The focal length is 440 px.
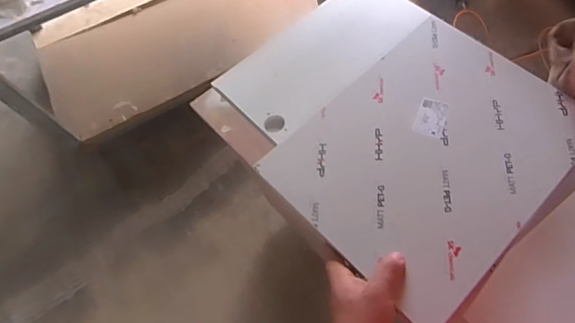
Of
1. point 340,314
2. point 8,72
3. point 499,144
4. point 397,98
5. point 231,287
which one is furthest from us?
point 8,72

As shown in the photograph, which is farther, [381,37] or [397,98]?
[381,37]

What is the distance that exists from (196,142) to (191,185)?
0.47 meters

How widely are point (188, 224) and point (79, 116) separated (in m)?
0.65

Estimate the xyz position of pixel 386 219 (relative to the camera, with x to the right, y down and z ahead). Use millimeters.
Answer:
(121, 71, 524)

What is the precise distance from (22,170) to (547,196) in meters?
2.23

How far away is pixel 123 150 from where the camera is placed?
2075 mm

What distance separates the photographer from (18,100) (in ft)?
5.64

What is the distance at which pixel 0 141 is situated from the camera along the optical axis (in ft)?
7.56

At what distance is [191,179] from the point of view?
202.8 centimetres

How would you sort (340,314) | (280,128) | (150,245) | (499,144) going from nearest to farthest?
(340,314) → (499,144) → (280,128) → (150,245)

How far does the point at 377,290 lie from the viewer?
450 mm

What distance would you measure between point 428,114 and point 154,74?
5.690 ft

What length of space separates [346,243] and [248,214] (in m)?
1.33

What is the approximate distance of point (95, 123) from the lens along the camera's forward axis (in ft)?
6.58

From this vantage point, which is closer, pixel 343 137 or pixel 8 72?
pixel 343 137

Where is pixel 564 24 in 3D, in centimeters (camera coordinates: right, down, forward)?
(38.0, -18.9, 53.5)

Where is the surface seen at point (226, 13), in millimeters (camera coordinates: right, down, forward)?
(-281, -717, 2190)

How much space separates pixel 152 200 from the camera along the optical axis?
2008mm

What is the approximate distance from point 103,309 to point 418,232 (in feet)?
5.51

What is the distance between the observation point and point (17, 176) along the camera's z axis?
2.19m

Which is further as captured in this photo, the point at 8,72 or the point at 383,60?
the point at 8,72

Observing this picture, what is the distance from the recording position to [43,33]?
2363 mm
